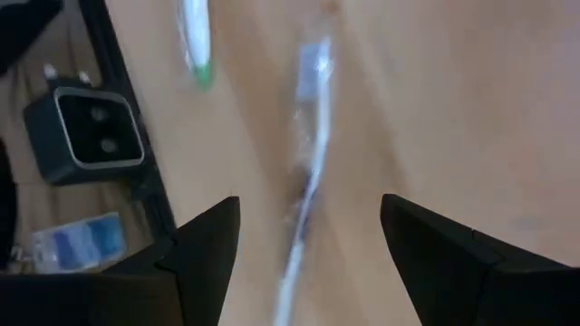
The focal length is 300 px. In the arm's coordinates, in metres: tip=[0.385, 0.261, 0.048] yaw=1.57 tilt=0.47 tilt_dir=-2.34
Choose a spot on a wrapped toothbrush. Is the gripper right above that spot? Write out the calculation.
Wrapped toothbrush: at (306, 172)
Going straight down, the gripper lands at: (342, 190)
Offset right in the image ~ -0.020 m
Offset up in the image ~ 0.010 m
Image right, in the arm's axes = (cos(yaw), sin(yaw)) = (cos(1.57), sin(1.57)) = (0.001, 1.000)
Image up, in the arm's axes = (-sin(yaw), cos(yaw)) = (-1.000, 0.001)
Move = offset right * image right + offset up * image up = -0.020 * (0.001, 1.000) + 0.010 * (-1.000, 0.001) = (-0.010, -0.020) m
Target = tip + move = (0.385, 0.261) + (-0.010, -0.020) = (0.375, 0.241) m
Length of the move = sqrt((-0.010)**2 + (-0.020)**2) = 0.022 m
Lined up (within 0.02 m)? 0.022 >= 0.02, so no
